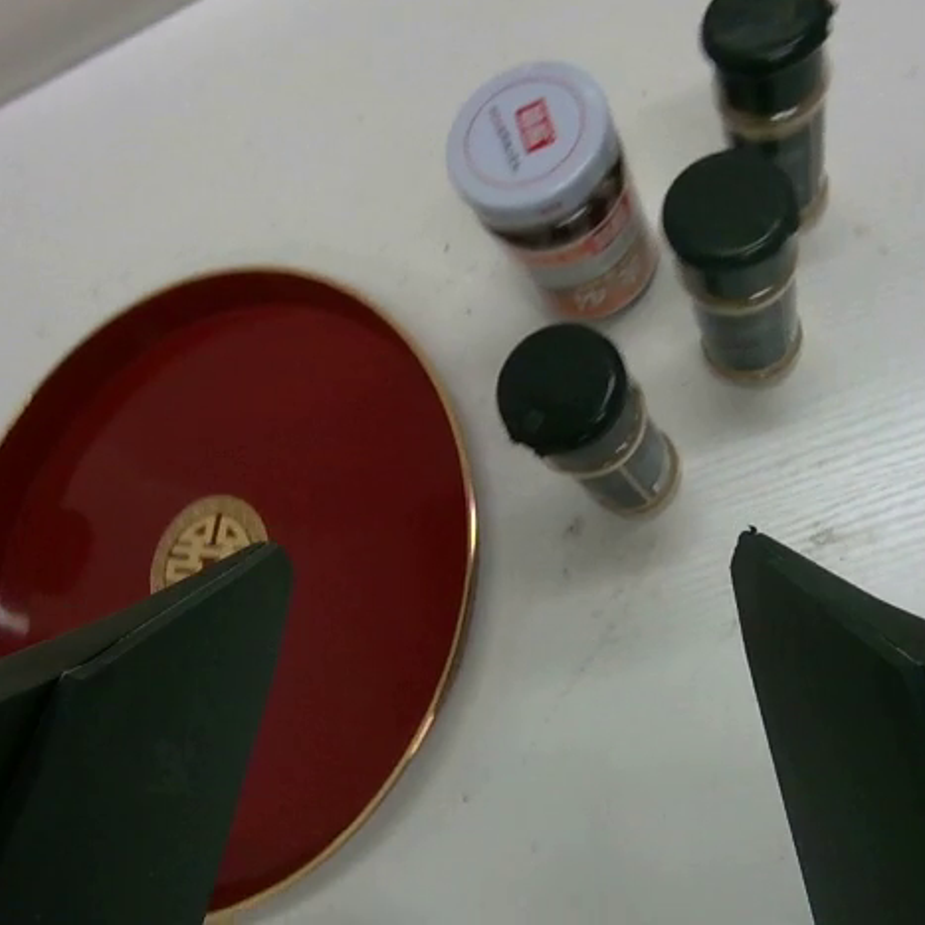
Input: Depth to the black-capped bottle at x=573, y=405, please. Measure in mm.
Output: 228 mm.
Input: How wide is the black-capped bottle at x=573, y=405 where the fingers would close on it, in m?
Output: 0.037 m.
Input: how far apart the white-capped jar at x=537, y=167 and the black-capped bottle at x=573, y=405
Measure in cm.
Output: 9.5 cm.
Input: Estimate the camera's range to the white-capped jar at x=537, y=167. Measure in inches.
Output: 10.6 in.
